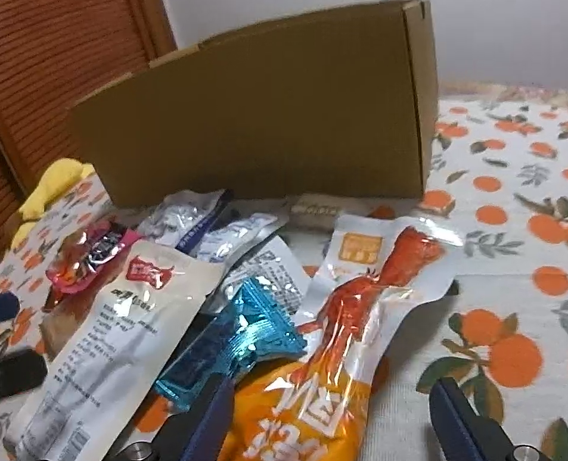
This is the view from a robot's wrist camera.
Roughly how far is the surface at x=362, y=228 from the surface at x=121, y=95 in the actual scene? The straight-line distance between the surface at x=362, y=228 and the surface at x=121, y=95 is 212 mm.
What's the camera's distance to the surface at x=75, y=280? In camera coordinates, the surface at x=75, y=280 has a depth of 226 mm.
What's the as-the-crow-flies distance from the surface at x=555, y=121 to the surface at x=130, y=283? The 3D distance between the surface at x=555, y=121 and the surface at x=130, y=283 comes to 387 mm.
